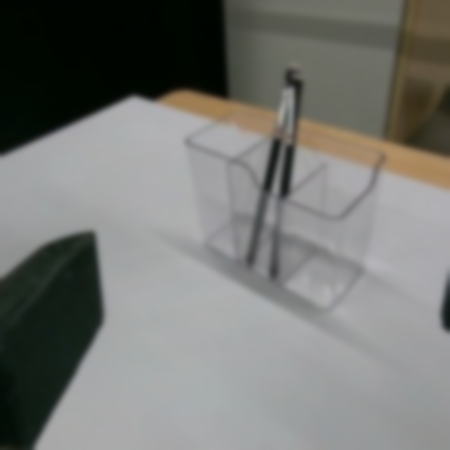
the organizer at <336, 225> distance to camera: 24.0 cm
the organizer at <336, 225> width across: 13.9 cm
